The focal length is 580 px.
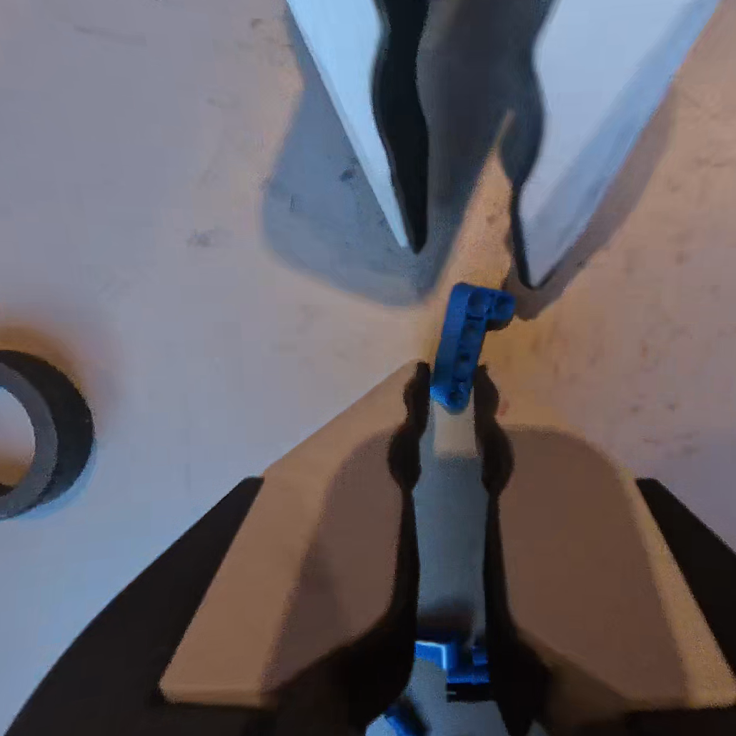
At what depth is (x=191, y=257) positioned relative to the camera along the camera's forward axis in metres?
0.16

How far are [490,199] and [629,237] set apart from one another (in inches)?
1.49

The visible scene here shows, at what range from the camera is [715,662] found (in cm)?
5.9

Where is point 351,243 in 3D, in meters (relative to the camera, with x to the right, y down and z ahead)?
(-0.003, -0.031, 0.156)

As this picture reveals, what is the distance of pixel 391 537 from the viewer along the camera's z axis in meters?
0.08

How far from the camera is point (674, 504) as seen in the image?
0.08 m

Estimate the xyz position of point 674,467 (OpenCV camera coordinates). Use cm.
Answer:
(8.6, 2.8, 14.7)

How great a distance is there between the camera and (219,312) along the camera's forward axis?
161mm

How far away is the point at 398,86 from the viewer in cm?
11.6

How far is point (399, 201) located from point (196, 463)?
0.292 feet

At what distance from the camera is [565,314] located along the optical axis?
0.15 metres

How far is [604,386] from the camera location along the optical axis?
149 millimetres

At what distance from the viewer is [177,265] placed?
0.531 ft

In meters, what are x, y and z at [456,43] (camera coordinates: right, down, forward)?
(0.023, -0.080, 0.150)

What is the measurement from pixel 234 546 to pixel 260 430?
0.08 m
